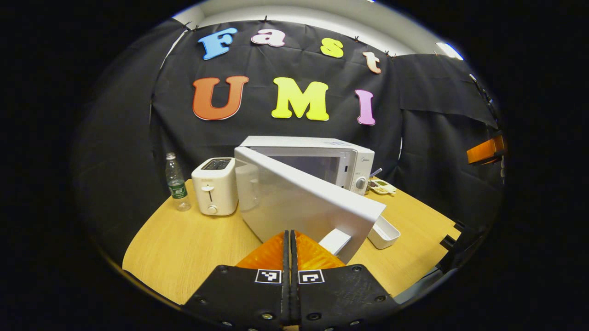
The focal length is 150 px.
<question>Is the distance from the camera to pixel (210, 220) greater than the distance to pixel (290, 134)?</question>
<answer>no</answer>
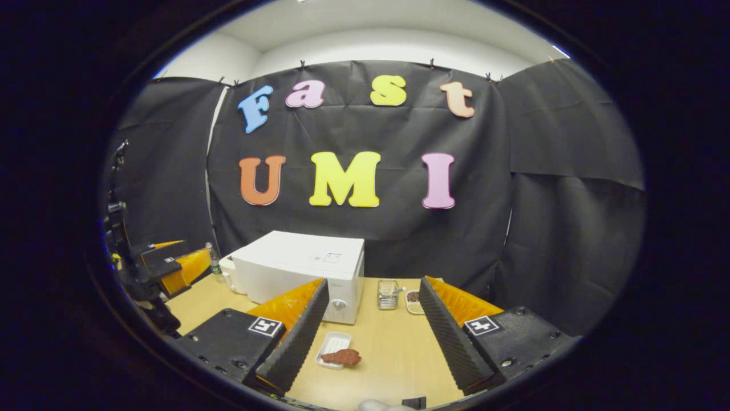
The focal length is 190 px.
<question>Is the distance from the camera to pixel (300, 264) greater than the distance to pixel (449, 199)?</question>
<answer>no</answer>
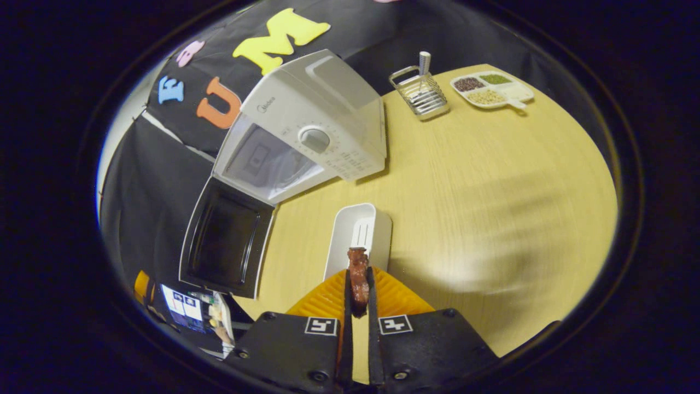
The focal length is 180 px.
<question>Is the distance from the camera to pixel (482, 212) greater than the distance to pixel (333, 325)?</question>
<answer>yes</answer>
